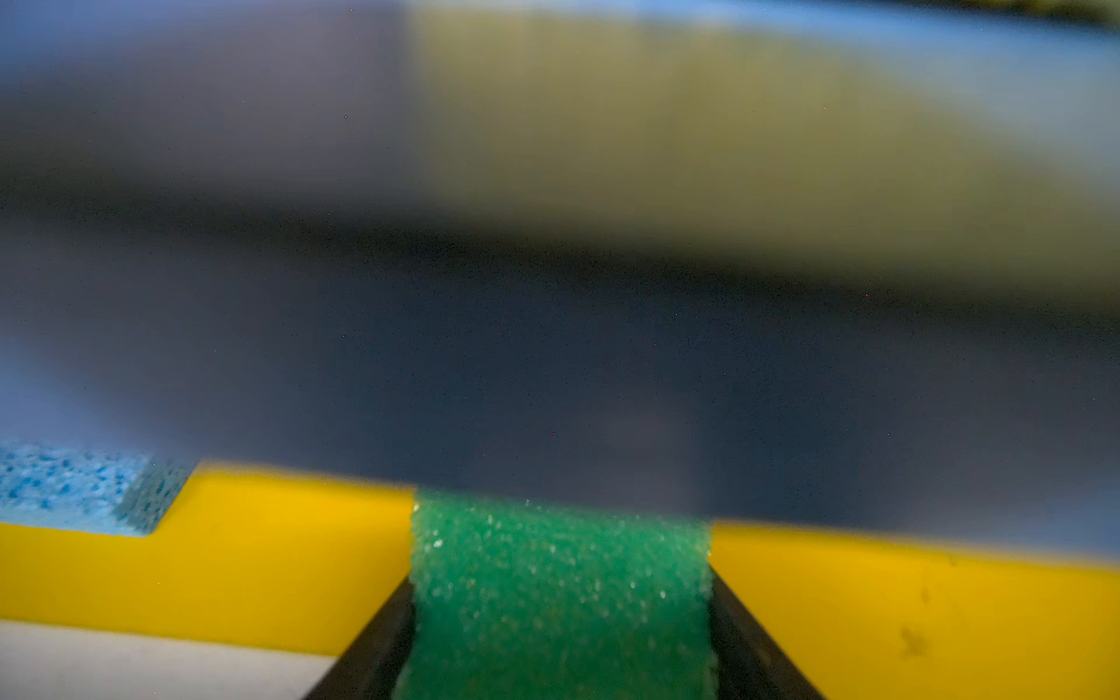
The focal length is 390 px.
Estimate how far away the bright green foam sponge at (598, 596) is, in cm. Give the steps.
Actual size ≈ 5.8 cm
Edge pixels: (414, 596), (709, 596)
Size in the image = 709 - 414 = 295 px
Depth = focal length × actual size / size in the image = 390 × 5.8 / 295 = 7.7 cm
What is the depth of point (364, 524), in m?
0.126
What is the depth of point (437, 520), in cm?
7.9
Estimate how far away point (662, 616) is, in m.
0.076
